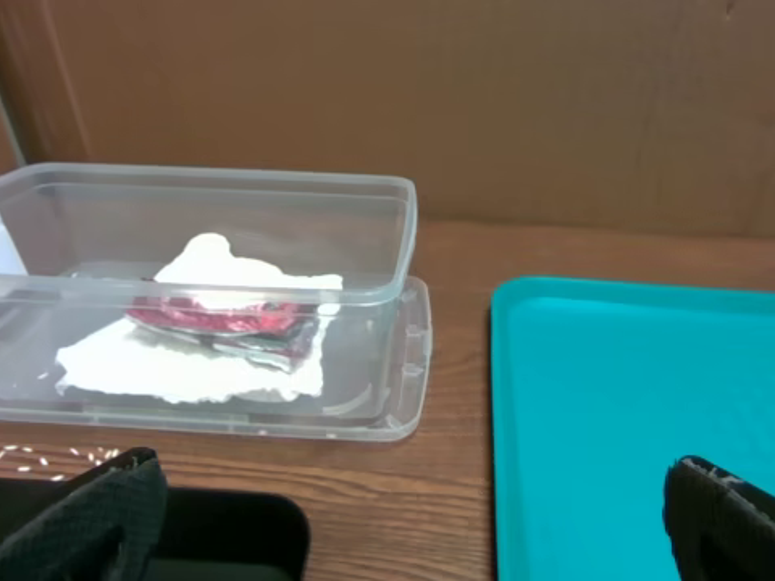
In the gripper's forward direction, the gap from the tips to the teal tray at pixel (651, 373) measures 24.6cm.
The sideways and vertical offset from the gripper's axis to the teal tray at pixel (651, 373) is 16.9cm right and 14.8cm down.
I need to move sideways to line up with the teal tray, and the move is 16.9cm right.
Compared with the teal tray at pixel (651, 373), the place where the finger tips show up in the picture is lower.
